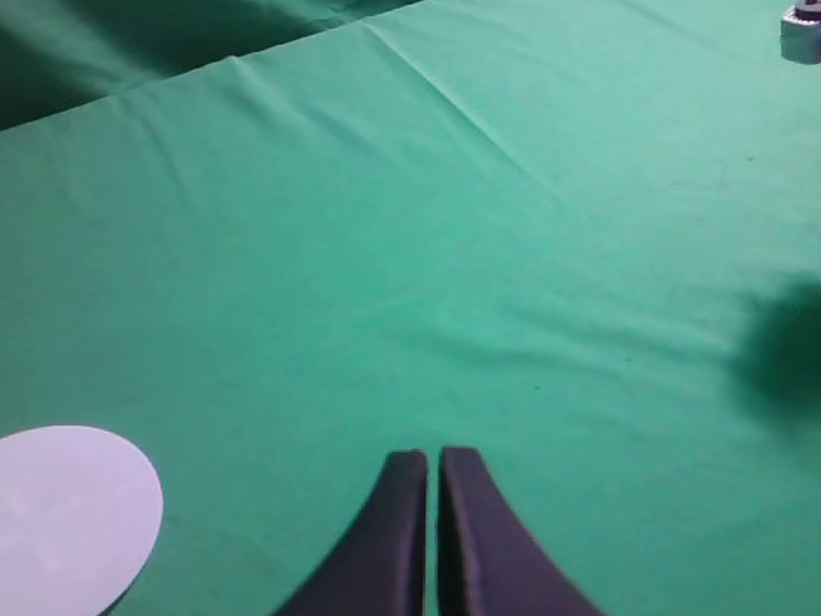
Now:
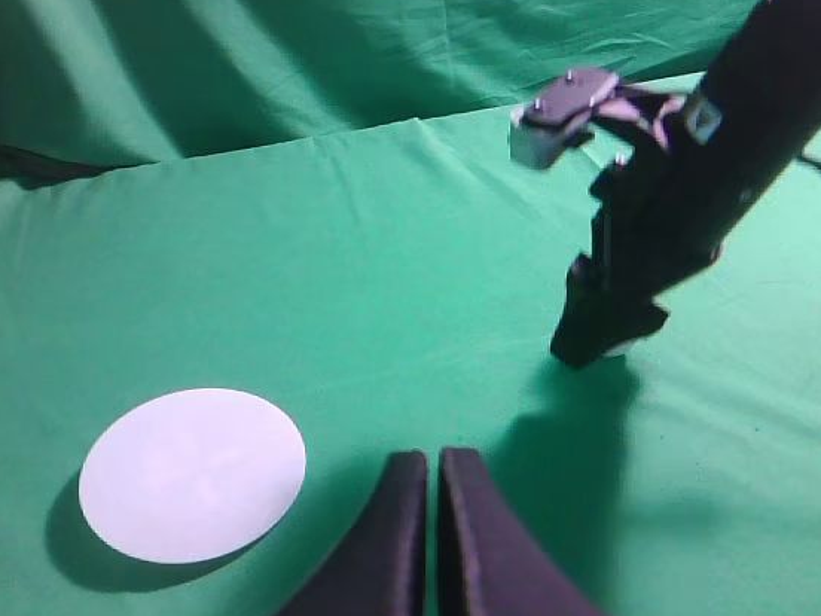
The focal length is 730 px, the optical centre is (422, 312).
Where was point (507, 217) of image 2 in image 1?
[349, 163]
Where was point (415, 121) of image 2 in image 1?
[231, 60]
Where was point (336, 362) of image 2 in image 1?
[182, 366]
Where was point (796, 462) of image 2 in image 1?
[670, 389]
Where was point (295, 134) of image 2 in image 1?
[93, 94]
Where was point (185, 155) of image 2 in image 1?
out of view
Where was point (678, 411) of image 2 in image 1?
[551, 355]
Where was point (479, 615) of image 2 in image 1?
on the gripper
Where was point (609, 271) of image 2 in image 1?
moved
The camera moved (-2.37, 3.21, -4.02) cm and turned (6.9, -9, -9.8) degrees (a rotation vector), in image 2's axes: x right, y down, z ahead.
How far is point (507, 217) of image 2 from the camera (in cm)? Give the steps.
Match in image 1: (349, 163)
Lens distortion: small
With the camera's turn undone = (349, 163) rotated by (-6.9, 9, 9.8) degrees = (482, 252)
Shift in y = 252 - 217 = 35 px
Pixels from centre = 252 - 312 = -60 px
Depth = (focal length * move down - pixels from centre * move ahead) / shift = (730 * 3.21 - (-60) * (-4.02)) / 35 = (2343.3 - 241.2) / 35 = 2102.1 / 35 = 60.1 cm
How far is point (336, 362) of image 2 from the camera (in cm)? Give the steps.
Match in image 1: (182, 366)
Lens distortion: small
With the camera's turn undone = (182, 366) rotated by (-6.9, 9, 9.8) degrees = (288, 420)
Shift in y = 420 - 362 = 58 px
Pixels from centre = 420 - 312 = 108 px
Depth = (focal length * move down - pixels from centre * move ahead) / shift = (730 * 3.21 - 108 * (-4.02)) / 58 = (2343.3 - (-434.16)) / 58 = 2777.46 / 58 = 47.9 cm
